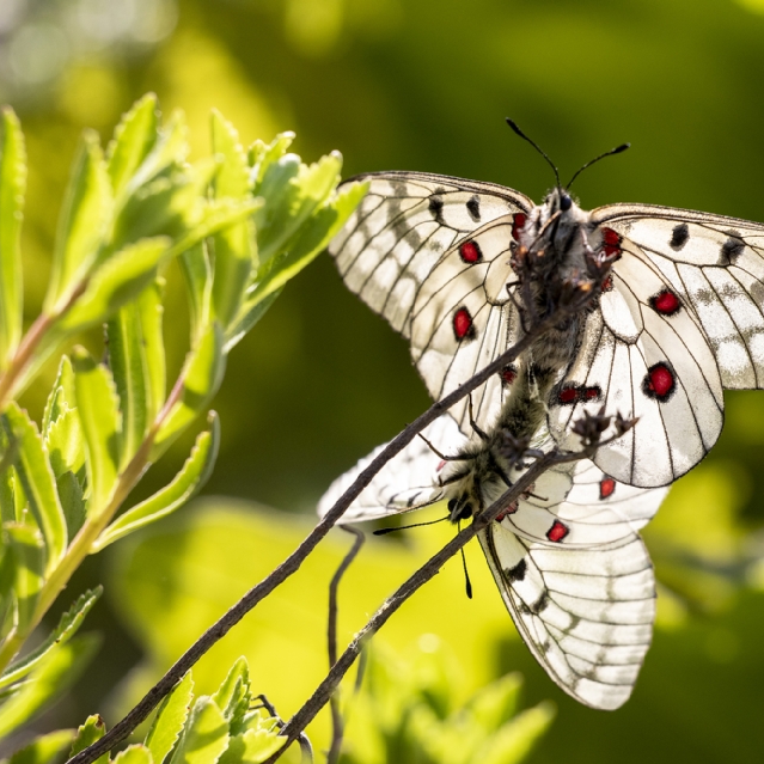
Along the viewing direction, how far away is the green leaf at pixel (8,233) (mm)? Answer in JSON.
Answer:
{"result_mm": 181}
